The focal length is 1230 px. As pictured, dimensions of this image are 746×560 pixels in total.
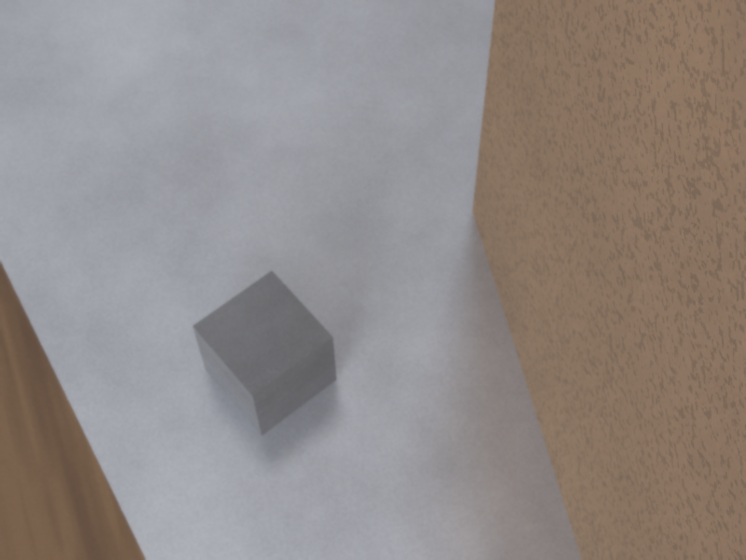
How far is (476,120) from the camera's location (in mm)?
363

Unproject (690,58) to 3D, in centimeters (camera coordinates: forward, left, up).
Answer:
(17.0, -4.4, 3.1)

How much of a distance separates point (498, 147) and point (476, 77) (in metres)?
0.078

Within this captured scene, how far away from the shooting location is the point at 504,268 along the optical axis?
1.051ft

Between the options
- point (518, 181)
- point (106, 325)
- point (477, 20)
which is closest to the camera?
point (518, 181)

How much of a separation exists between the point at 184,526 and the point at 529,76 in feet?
0.451

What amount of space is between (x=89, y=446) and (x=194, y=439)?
27 mm

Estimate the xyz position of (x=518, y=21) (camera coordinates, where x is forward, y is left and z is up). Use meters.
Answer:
(0.257, -0.030, 0.054)

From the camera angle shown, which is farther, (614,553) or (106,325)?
(106,325)

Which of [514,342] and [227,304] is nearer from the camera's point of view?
[227,304]

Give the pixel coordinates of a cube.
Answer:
[267,352]

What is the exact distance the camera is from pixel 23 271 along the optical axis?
1.113ft

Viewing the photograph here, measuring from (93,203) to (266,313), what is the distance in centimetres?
7.6

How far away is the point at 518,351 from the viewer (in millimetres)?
323

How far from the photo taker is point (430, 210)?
348 millimetres

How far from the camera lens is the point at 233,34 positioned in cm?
38.1

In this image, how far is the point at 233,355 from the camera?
11.75 inches

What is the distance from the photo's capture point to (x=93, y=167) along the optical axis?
1.169ft
